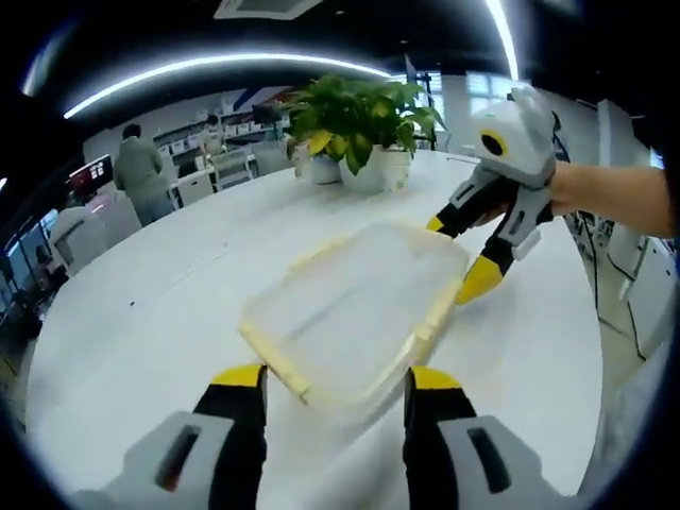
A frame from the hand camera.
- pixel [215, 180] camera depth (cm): 242
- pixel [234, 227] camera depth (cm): 46
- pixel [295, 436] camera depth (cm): 13
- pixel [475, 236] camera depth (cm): 33
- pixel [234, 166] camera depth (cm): 249
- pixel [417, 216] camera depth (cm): 41
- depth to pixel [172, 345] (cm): 20
